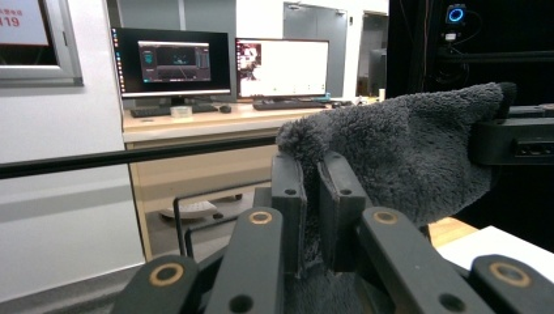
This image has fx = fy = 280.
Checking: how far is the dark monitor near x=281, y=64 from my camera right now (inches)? roughly 69.3 in
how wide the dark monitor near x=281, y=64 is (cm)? roughly 34.4 cm
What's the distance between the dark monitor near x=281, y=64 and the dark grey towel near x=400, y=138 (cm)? roughly 170.3 cm
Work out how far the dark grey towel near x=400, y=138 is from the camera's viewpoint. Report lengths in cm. roughly 15.2 cm
